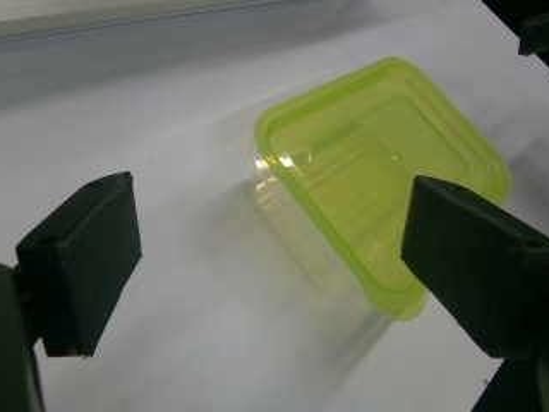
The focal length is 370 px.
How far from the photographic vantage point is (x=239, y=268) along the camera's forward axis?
0.19 m

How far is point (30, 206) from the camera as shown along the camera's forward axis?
16.0cm

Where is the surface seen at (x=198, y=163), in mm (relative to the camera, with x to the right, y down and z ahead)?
(-43, -24, 208)

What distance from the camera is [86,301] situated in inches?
2.82

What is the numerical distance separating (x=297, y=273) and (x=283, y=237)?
2.1cm

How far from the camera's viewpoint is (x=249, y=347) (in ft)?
0.57

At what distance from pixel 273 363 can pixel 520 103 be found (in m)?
0.39

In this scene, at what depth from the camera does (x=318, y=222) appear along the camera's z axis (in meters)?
0.17

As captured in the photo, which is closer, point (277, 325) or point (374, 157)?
point (277, 325)

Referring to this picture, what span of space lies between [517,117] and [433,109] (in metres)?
0.20

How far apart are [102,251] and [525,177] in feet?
1.21

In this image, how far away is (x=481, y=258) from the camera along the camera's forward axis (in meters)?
0.08

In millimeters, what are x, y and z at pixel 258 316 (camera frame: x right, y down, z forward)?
(-8, 54, 182)

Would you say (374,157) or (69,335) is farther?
(374,157)

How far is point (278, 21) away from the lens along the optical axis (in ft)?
0.98

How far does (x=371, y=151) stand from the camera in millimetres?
270

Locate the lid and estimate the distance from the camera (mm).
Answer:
[376, 172], 263 mm

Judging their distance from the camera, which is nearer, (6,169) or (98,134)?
(6,169)
